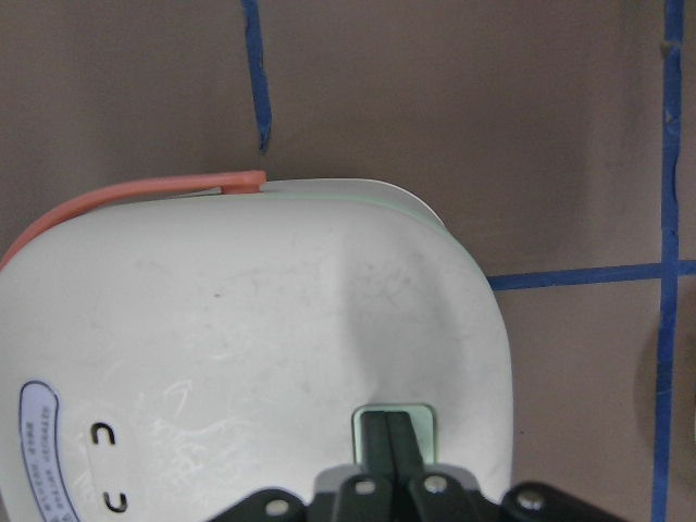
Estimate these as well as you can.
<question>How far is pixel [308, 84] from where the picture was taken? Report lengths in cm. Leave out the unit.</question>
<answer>30.8</answer>
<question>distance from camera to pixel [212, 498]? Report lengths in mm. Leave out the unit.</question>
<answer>161</answer>
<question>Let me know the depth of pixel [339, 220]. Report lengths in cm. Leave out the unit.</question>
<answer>15.2</answer>
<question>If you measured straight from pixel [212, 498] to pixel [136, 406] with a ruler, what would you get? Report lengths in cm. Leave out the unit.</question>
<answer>3.8</answer>
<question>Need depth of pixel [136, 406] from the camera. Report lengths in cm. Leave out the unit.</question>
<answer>15.7</answer>
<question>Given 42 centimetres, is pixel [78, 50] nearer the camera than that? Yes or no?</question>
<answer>yes</answer>
